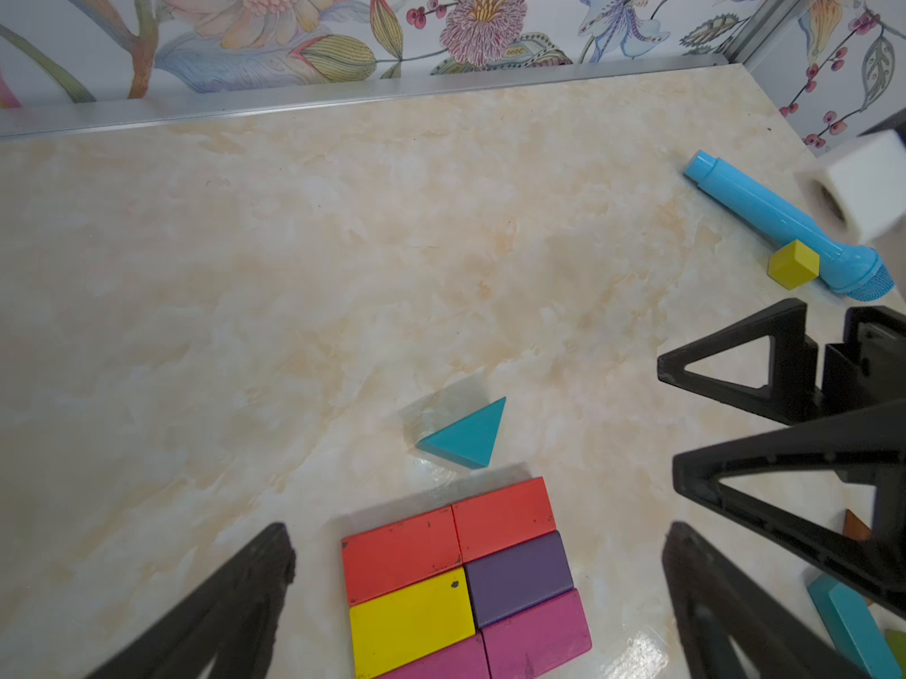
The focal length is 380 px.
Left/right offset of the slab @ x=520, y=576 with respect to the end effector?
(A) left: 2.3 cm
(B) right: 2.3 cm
B
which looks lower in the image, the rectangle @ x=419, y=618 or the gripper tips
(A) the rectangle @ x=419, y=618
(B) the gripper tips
A
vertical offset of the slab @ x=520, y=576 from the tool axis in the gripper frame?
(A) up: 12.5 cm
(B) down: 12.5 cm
B
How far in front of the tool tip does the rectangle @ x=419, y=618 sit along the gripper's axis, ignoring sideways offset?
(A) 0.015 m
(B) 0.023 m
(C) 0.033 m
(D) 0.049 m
D
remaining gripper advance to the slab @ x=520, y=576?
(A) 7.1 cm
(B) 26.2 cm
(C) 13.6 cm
A
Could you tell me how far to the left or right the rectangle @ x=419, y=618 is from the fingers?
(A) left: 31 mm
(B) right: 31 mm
A
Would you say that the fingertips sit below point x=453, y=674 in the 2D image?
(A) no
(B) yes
A
